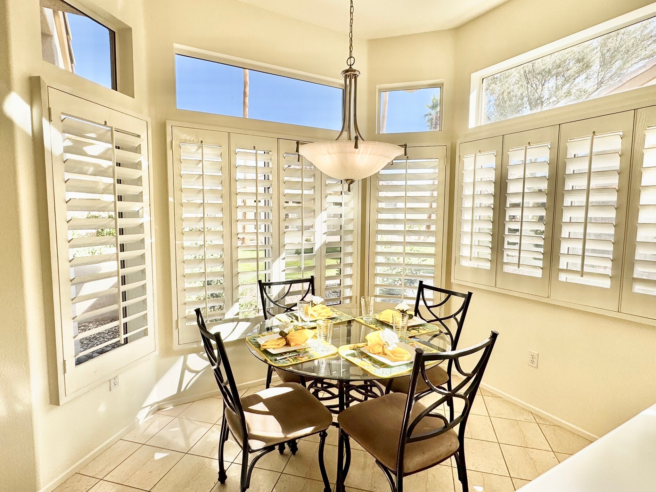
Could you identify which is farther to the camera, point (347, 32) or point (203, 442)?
point (347, 32)

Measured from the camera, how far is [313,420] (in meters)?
1.76

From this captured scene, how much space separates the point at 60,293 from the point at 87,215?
495 mm

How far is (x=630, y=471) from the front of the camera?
4.11 ft

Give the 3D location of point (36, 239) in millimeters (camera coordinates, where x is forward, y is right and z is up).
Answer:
(1811, -1511, 32)

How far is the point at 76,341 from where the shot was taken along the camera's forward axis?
200cm

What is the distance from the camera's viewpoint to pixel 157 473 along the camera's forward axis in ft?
6.57

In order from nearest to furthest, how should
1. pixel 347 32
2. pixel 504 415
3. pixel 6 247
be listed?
1. pixel 6 247
2. pixel 504 415
3. pixel 347 32

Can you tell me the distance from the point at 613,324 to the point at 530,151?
1276 mm

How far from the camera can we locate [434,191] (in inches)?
125

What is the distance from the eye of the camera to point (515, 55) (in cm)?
271

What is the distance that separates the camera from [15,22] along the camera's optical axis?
65.5 inches

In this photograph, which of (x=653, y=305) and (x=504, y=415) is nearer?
(x=653, y=305)

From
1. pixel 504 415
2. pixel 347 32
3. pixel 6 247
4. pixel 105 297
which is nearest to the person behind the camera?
pixel 6 247

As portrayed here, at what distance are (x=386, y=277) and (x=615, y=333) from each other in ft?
5.68

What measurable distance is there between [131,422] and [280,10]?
3332mm

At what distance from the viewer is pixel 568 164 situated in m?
2.35

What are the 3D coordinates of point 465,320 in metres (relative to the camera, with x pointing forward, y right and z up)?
(3.20, 1.26, -0.69)

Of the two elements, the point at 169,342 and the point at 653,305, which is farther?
the point at 169,342

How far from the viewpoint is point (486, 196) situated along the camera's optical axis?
9.37 ft

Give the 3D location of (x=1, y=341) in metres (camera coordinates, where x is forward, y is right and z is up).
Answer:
(1.73, -1.61, -0.47)

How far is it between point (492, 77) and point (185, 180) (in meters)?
2.65

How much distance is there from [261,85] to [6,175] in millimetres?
1902
